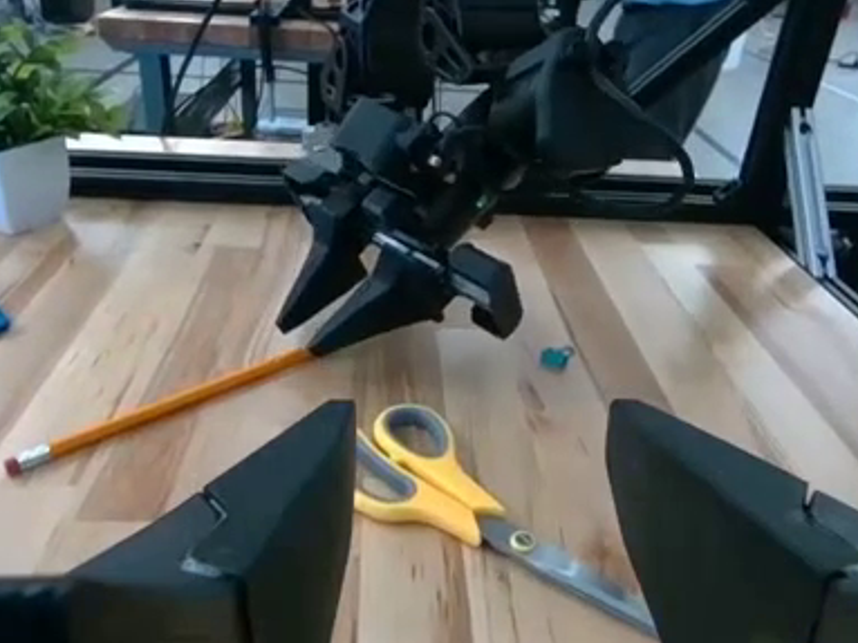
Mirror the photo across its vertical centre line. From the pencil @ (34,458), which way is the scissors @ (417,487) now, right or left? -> Left
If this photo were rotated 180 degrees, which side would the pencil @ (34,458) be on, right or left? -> Right
